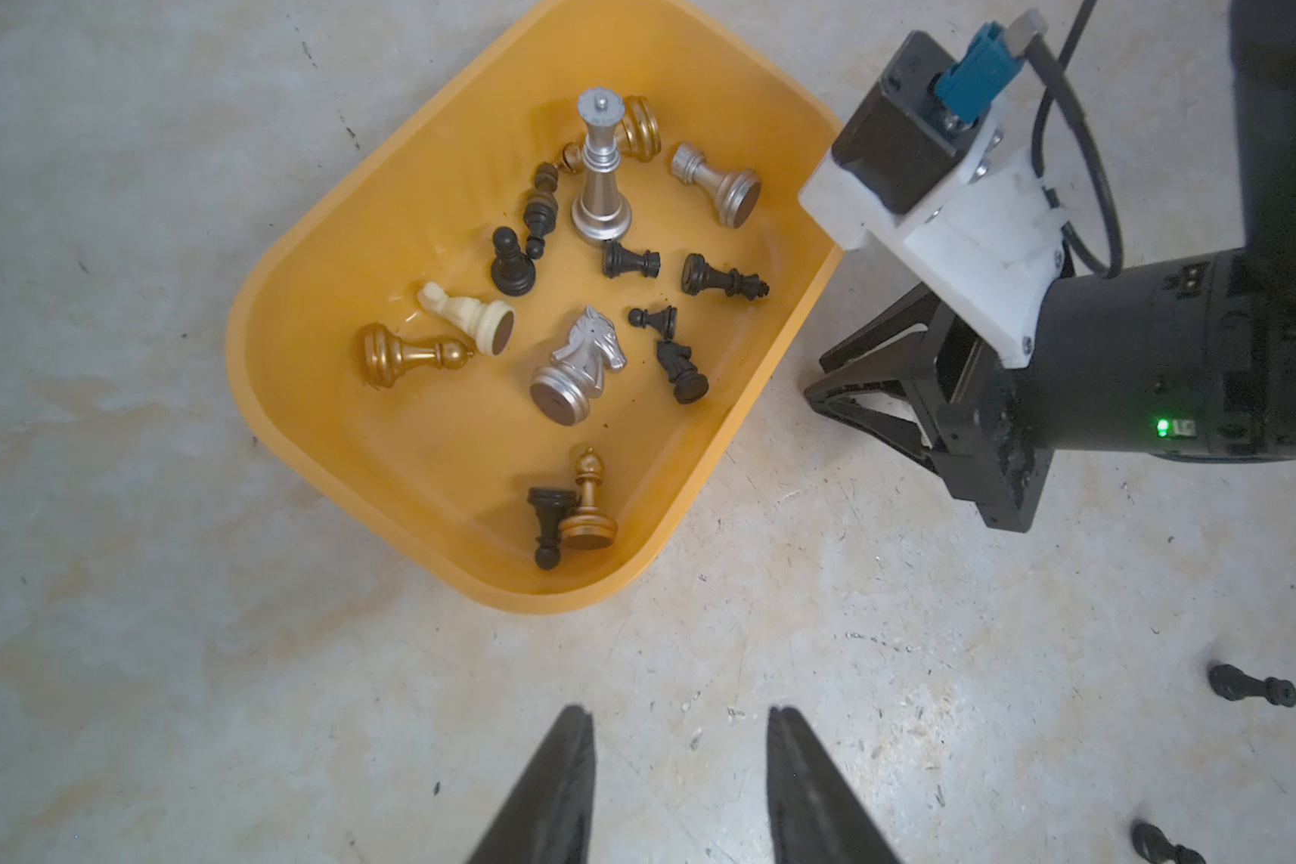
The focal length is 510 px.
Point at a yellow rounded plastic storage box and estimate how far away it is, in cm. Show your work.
Position in the image: (429, 453)
Edges: (370, 527), (732, 35)
Apparent size = sqrt((732 - 370)^2 + (527 - 35)^2) = 611 px
Real size: about 24.3 cm
Depth = focal length * real size / apparent size = 510 * 24.3 / 611 = 20.3 cm
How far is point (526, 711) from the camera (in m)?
0.208
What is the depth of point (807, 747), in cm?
8.0
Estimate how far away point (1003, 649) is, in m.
0.253
